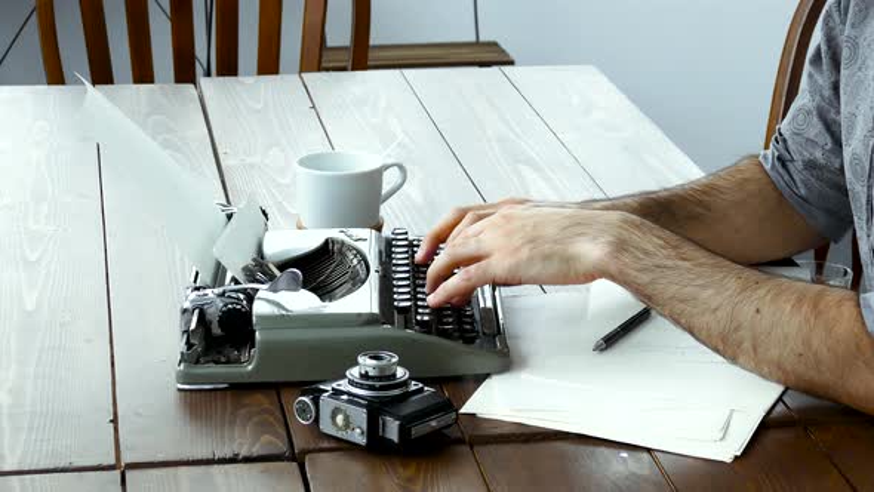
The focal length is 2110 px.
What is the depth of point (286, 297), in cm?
178.0
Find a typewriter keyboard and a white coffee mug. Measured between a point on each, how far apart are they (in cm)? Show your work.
Typewriter keyboard: at (417, 297), depth ≈ 185.7 cm
White coffee mug: at (342, 188), depth ≈ 203.3 cm
Gap in the image plane ≈ 12.4 cm
Depth gap = 203.3 - 185.7 = 17.6 cm
Total distance = √(gap in the image plane² + depth gap²) = √(12.4² + 17.6²) = 21.5 cm
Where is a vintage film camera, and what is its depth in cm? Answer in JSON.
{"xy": [375, 405], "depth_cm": 166.6}
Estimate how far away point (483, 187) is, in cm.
232.0
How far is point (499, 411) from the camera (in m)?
1.734
